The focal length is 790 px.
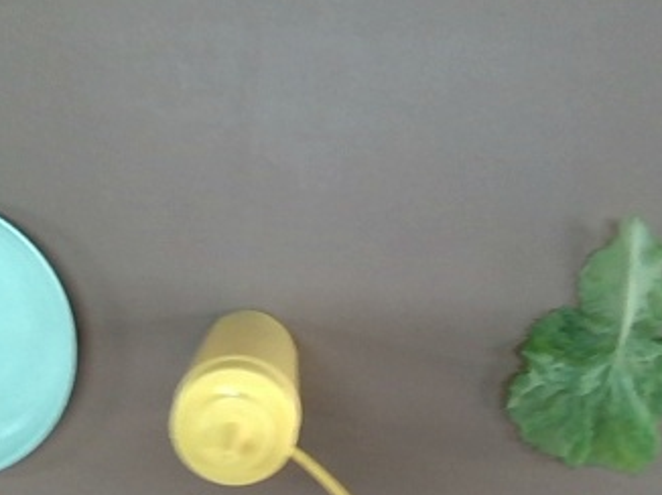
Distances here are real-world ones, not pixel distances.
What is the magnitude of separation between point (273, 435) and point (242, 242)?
0.186m

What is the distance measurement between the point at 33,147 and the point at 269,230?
0.550 ft

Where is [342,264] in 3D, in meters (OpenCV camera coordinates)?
(0.007, 0.013, 0.536)

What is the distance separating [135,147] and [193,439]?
231mm

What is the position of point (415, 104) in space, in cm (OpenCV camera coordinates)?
(5.4, -9.1, 52.8)

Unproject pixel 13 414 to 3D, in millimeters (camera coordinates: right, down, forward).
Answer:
(-223, 117, 528)

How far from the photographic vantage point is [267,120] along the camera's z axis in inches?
20.73

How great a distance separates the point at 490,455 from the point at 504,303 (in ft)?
0.357

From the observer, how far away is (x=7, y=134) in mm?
523

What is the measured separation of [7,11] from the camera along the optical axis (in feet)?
1.695

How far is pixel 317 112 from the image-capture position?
1.729 feet

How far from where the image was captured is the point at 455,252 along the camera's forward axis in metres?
0.538

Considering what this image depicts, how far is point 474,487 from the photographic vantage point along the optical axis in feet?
1.812

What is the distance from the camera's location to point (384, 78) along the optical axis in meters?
0.526

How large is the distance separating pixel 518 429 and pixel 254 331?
0.679 ft

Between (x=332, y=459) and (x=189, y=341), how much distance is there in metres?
0.131

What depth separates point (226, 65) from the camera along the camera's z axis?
20.59 inches

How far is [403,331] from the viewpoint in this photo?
54.1cm
